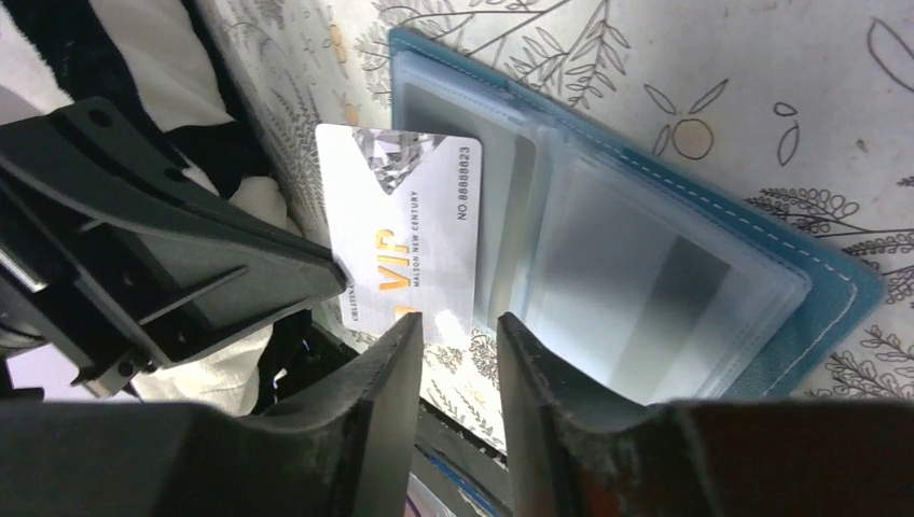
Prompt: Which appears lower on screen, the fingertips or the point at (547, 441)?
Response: In the shot, the point at (547, 441) appears lower than the fingertips.

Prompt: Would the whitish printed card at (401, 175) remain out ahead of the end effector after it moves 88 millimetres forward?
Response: no

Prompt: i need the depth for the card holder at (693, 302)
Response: The card holder at (693, 302) sits about 107 millimetres away.

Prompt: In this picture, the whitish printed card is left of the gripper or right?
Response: The whitish printed card? left.

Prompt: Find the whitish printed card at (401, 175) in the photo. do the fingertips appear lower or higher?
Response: In the photo, the fingertips appear lower than the whitish printed card at (401, 175).

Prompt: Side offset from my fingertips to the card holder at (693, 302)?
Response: Estimate: 54 millimetres to the right.

